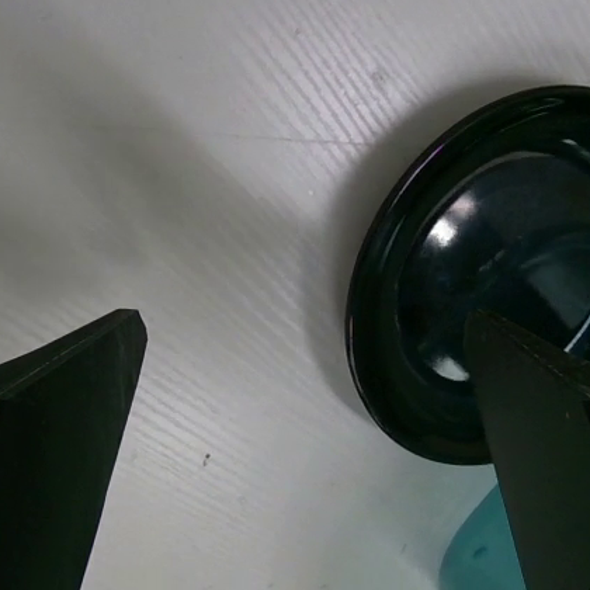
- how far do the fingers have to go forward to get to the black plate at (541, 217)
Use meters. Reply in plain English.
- Projected onto the approach axis, the distance from the fingertips to the black plate at (541, 217) comes to 0.06m.
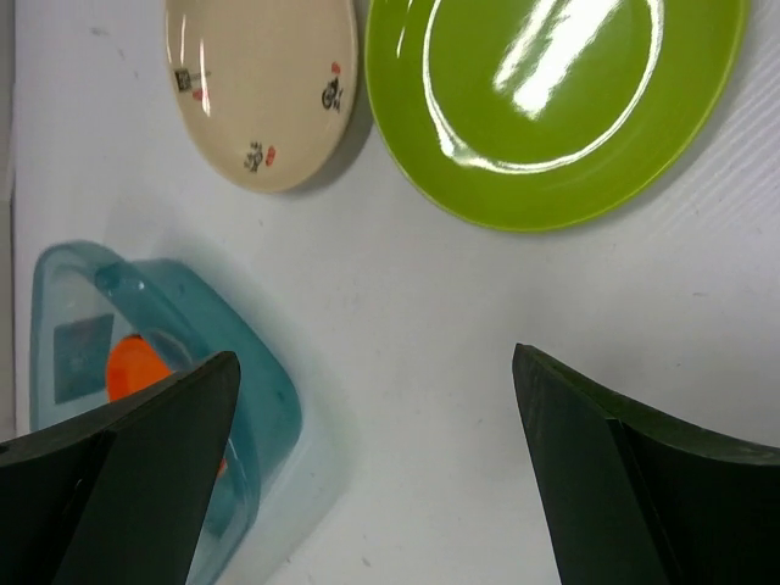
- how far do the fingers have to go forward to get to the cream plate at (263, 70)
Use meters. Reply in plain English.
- Projected onto the approach axis, the distance from the fingertips to the cream plate at (263, 70) comes to 0.20m.
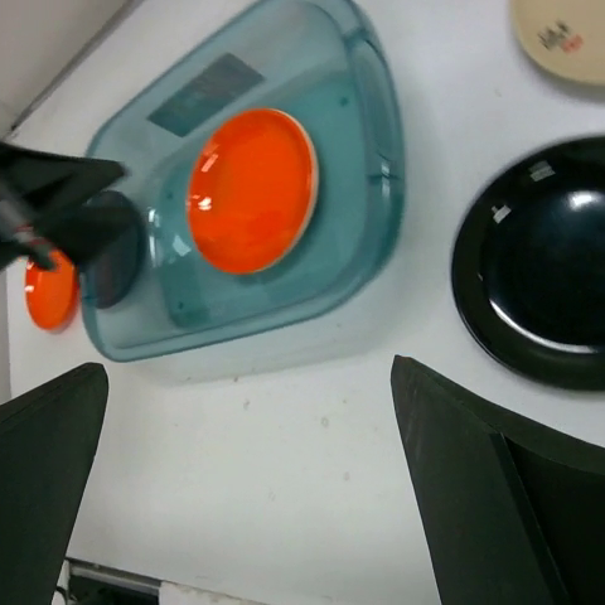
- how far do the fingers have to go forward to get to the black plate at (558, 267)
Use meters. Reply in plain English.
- Projected onto the approach axis, the distance from the fingertips to the black plate at (558, 267) comes to 0.13m.
